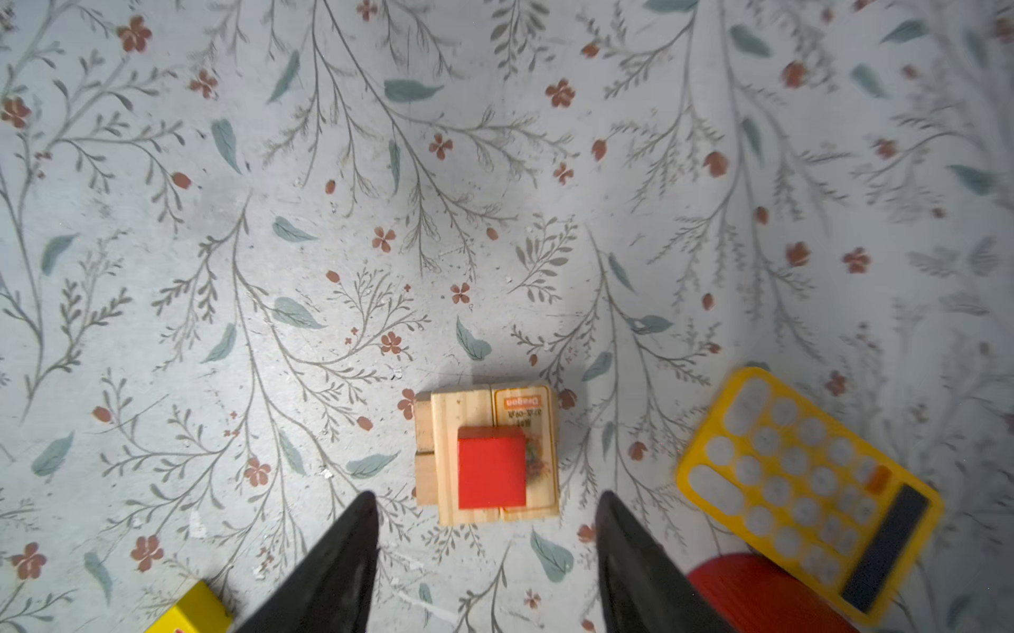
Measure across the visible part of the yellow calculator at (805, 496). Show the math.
True size ≈ 8.6 cm
Edge pixels: (763, 554), (852, 432)
Size in pixels = √((852 - 763)² + (554 - 432)²) = 151 px
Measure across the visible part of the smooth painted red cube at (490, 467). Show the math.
True size ≈ 2.9 cm
Edge pixels: (458, 468), (525, 467)
Size in pixels = √((525 - 458)² + (468 - 467)²) = 67 px
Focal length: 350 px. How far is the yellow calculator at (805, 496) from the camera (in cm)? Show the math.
Distance = focal length · true size / size in pixels = 350 · 8.6 / 151 = 19.9 cm
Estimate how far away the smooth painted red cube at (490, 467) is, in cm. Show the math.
Distance = focal length · true size / size in pixels = 350 · 2.9 / 67 = 15.1 cm
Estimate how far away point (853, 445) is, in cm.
21.0
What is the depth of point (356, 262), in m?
0.211
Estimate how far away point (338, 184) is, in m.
0.210
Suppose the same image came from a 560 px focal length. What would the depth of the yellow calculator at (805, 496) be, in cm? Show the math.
Distance = focal length · true size / size in pixels = 560 · 8.6 / 151 = 31.9 cm
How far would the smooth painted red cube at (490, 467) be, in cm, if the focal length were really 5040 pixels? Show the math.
Distance = focal length · true size / size in pixels = 5040 · 2.9 / 67 = 218.1 cm
